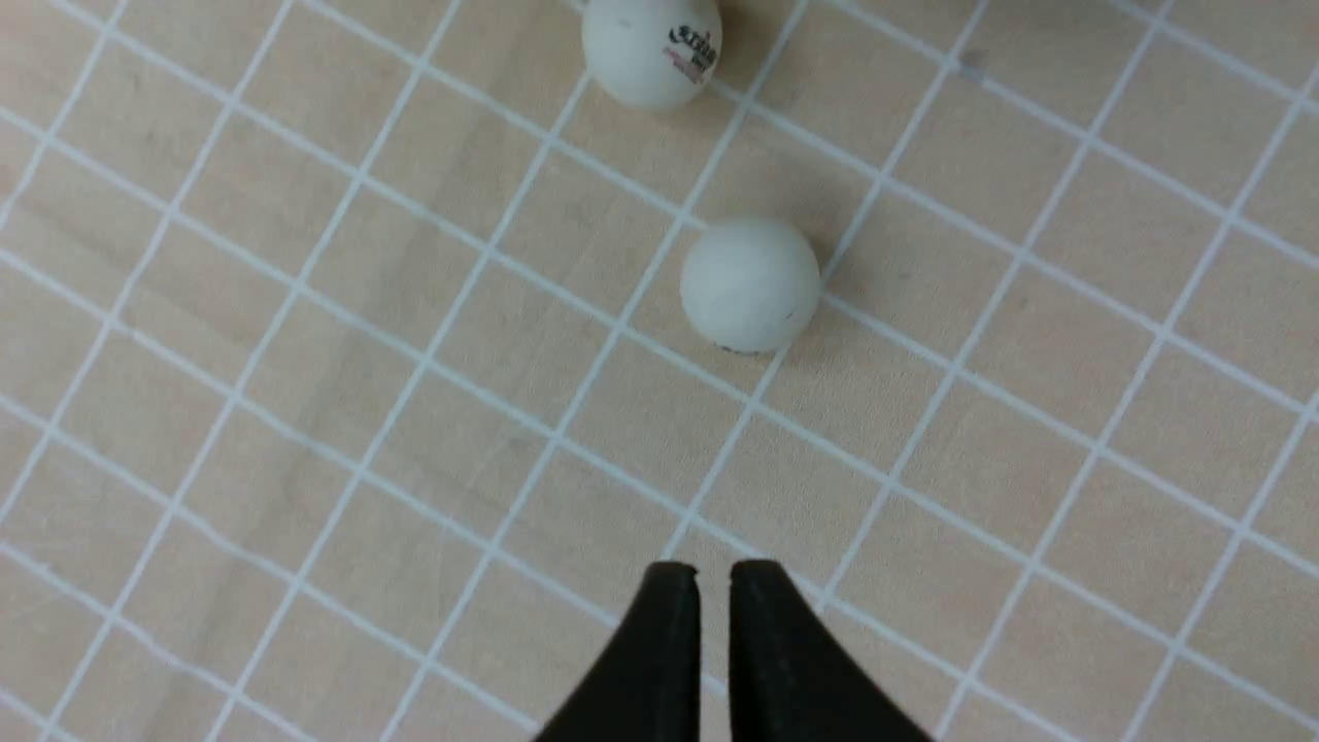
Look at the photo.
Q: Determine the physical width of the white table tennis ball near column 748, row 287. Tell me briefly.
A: The white table tennis ball near column 748, row 287: about 3.8 cm.
